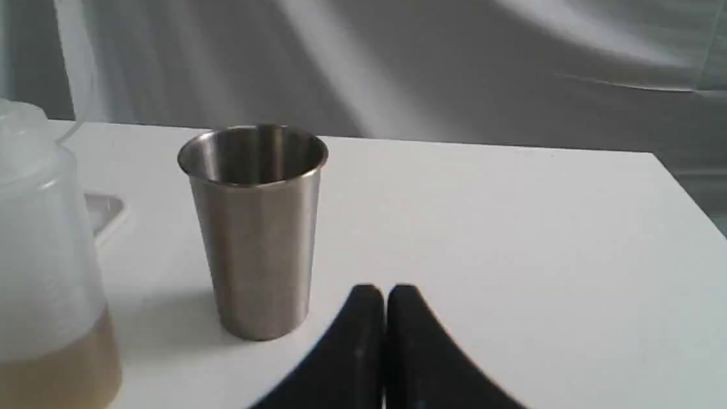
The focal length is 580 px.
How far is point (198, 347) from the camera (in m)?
0.378
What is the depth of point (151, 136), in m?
0.660
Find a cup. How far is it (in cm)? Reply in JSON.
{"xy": [255, 232], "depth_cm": 33.6}
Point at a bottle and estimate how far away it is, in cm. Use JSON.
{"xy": [30, 277], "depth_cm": 27.5}
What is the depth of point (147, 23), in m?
0.924
